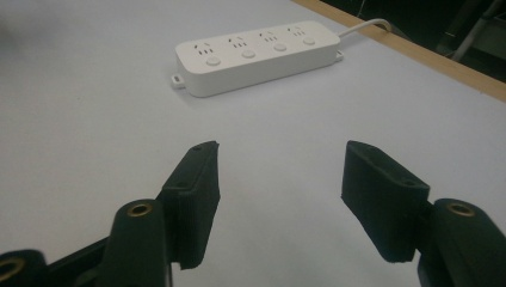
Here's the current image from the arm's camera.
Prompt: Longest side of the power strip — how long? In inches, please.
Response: ~7.8 in

